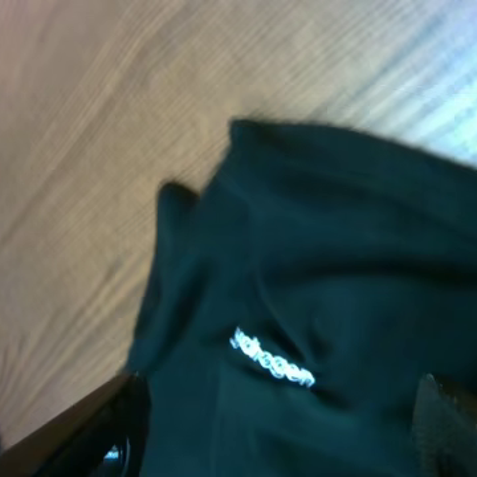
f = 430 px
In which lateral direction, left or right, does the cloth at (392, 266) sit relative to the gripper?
Right, no doubt.
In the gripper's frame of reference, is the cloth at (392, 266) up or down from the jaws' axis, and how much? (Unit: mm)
Move 23 mm down.
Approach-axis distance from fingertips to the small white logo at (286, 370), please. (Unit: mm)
106 mm more.
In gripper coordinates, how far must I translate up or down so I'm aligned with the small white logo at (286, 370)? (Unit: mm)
Shift 87 mm down.
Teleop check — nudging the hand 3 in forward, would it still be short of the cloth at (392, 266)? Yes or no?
Yes.
